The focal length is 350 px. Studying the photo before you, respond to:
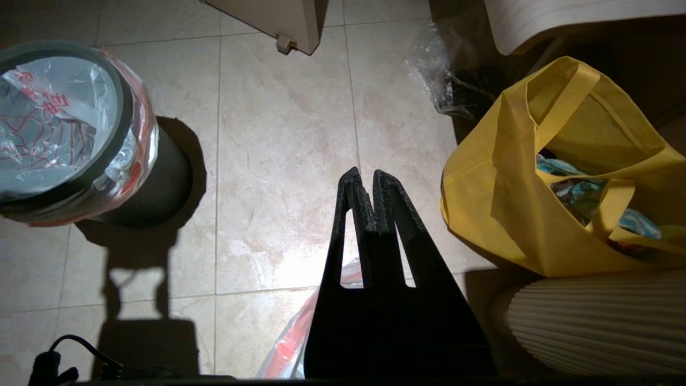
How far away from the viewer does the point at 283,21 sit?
2.481 ft

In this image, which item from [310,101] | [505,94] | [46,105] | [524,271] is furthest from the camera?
[310,101]

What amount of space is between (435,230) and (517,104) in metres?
0.345

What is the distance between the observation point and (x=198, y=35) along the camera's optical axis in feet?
2.767

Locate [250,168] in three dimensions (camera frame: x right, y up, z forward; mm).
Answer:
(-201, 56, 743)

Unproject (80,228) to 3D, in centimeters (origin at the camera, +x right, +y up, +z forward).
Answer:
(-55.6, -7.1, 72.3)

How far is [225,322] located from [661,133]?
2.939ft

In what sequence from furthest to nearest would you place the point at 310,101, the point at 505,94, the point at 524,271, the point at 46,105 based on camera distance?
the point at 310,101, the point at 524,271, the point at 46,105, the point at 505,94

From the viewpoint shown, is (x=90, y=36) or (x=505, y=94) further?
(x=90, y=36)

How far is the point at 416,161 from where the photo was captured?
2.424 ft

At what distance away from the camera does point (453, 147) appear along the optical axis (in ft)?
2.449

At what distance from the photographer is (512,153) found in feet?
1.565

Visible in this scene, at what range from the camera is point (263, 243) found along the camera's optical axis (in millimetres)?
698

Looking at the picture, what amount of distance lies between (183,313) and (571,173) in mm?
715

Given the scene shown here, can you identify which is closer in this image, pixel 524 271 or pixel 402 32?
pixel 524 271

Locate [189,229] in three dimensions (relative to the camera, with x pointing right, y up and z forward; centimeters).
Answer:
(-31.7, -7.2, 71.1)

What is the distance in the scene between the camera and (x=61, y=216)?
46.3 centimetres

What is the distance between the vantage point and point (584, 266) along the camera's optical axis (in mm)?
418

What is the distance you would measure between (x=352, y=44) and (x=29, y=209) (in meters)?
0.689

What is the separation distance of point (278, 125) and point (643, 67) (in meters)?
0.749

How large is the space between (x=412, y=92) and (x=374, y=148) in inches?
6.49

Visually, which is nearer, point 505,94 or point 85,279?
point 505,94

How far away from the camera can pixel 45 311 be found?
0.675 m
